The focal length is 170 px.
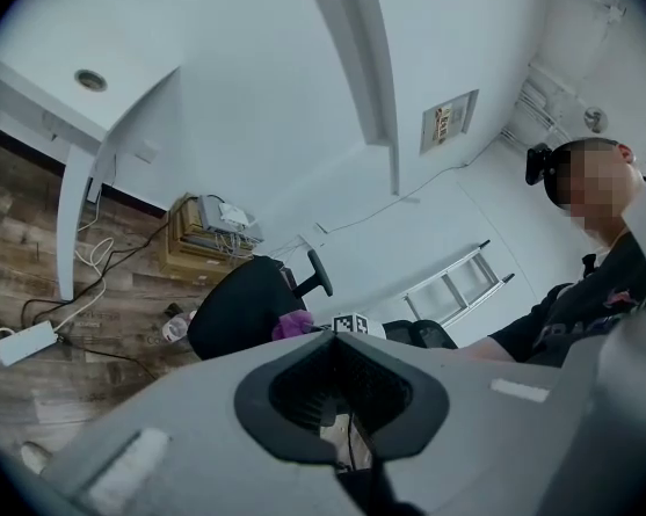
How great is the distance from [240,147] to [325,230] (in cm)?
101.4

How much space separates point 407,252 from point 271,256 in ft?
4.02

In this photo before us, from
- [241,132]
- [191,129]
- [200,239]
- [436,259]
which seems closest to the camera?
[191,129]

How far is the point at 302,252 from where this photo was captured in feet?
5.51

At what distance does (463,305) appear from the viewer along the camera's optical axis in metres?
1.11

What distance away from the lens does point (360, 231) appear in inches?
62.90

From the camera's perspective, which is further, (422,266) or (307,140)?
(422,266)

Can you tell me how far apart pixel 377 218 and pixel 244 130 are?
1.28m

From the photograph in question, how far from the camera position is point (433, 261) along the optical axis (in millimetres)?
1380

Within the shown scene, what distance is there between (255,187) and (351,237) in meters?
0.96

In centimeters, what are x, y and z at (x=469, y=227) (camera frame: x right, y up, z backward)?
(134.4, 26.2, -130.9)

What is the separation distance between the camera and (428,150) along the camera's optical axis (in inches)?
41.71

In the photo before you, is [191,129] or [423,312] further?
[423,312]

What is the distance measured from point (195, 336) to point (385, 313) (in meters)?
1.33

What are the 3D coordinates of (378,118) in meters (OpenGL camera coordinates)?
(0.326, 0.824, -0.833)

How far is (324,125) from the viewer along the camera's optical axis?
0.79m

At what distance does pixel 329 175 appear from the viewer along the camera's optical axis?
1.12 meters

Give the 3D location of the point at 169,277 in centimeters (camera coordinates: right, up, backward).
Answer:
(-81.2, -11.5, -76.9)

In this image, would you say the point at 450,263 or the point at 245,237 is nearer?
the point at 245,237

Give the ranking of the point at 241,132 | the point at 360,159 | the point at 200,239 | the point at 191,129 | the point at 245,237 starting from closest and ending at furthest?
the point at 191,129
the point at 241,132
the point at 200,239
the point at 245,237
the point at 360,159

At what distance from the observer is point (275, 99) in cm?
57.9

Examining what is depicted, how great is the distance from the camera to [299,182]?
3.513 ft

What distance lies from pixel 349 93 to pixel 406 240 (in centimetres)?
122.4
